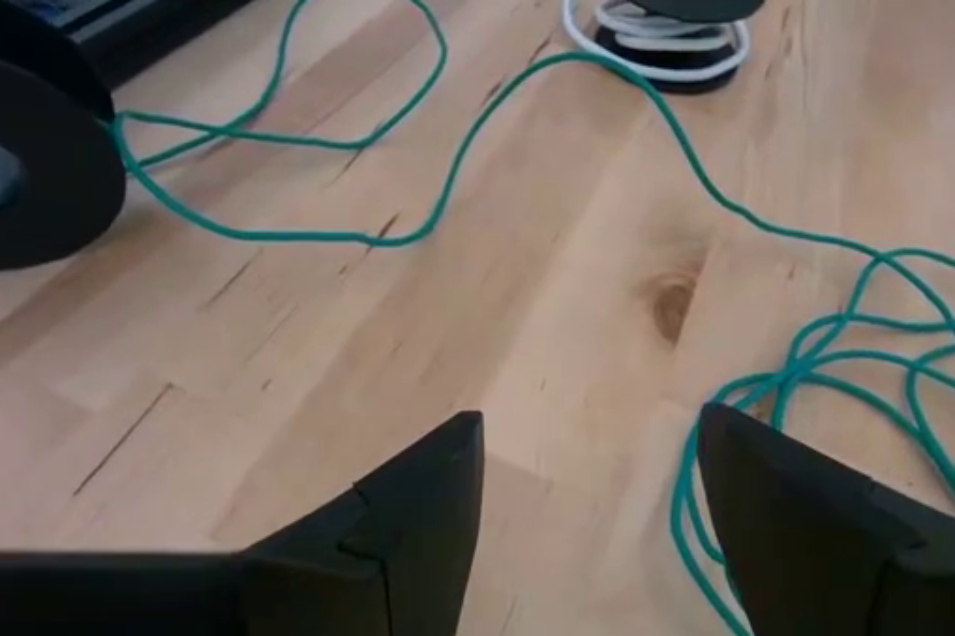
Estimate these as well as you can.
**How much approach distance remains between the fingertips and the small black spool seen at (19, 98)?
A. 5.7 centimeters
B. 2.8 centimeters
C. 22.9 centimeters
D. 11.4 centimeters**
A.

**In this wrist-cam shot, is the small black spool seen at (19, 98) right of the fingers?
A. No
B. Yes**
A.

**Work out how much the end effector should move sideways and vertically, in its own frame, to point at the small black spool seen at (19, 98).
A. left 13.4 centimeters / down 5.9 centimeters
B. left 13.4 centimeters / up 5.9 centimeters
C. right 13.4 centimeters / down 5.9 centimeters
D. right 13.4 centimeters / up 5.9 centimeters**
B.

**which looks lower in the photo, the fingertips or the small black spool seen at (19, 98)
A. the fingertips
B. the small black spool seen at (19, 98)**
A.

